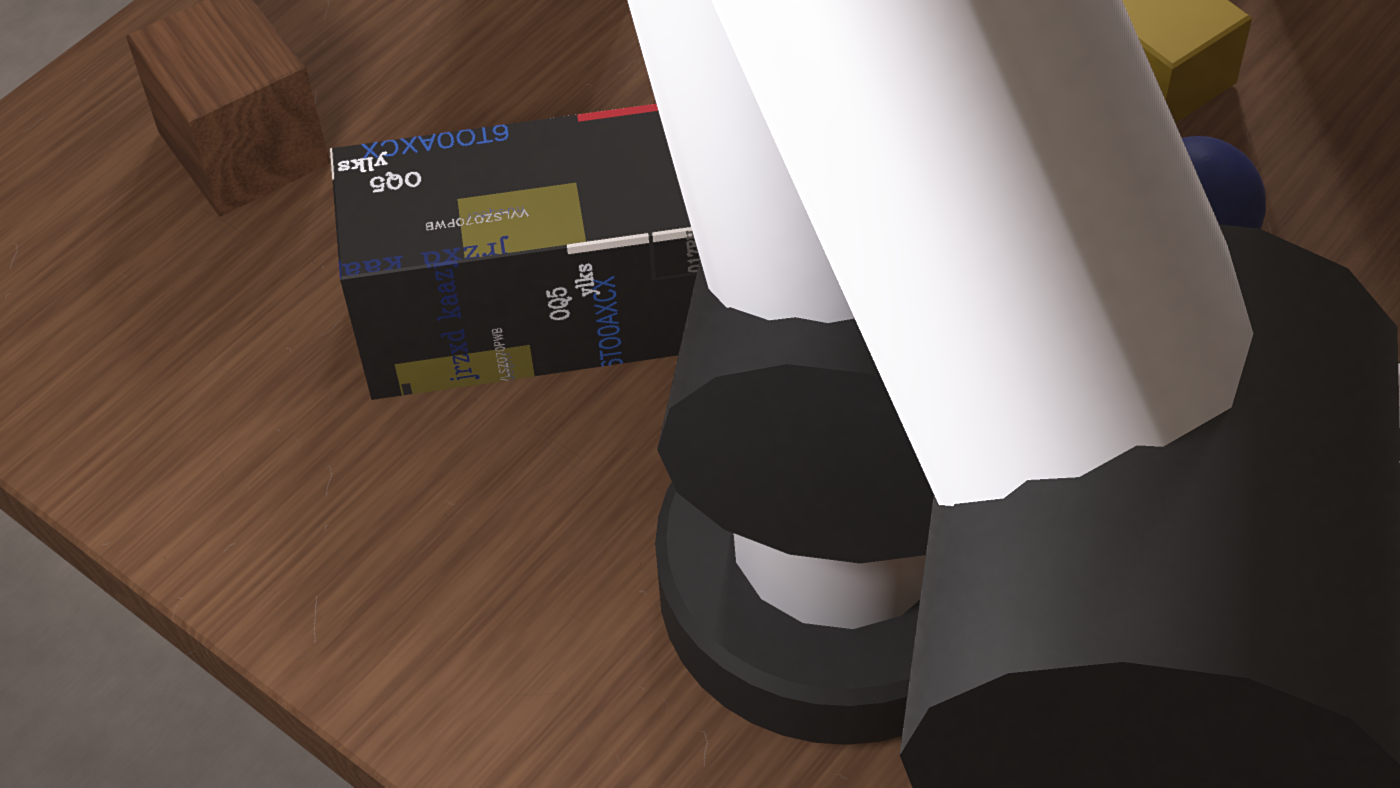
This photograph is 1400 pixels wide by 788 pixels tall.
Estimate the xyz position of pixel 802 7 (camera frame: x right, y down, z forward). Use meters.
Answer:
(0.019, -0.072, 0.399)

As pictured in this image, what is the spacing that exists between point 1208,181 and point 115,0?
147.4cm

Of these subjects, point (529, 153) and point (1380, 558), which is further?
point (529, 153)

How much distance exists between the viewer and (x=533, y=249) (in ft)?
2.456

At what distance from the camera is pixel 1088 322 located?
39.7 centimetres

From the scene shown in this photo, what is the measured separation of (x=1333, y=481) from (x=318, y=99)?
586 millimetres

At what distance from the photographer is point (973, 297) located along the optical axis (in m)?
0.401

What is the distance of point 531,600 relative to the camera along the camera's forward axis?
748mm

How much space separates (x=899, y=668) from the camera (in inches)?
27.08

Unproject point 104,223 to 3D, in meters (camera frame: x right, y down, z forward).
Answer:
(-0.240, -0.069, 0.859)

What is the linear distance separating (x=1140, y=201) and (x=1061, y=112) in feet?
0.075

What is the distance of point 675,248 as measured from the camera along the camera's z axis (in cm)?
75.9

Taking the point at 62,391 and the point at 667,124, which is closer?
the point at 667,124

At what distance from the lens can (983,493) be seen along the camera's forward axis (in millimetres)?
416

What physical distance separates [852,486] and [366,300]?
0.230m

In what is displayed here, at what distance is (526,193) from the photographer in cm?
76.4

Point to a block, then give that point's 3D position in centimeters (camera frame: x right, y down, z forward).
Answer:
(230, 100), at (-18.1, -11.3, 81.9)

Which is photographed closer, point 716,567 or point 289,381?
point 716,567
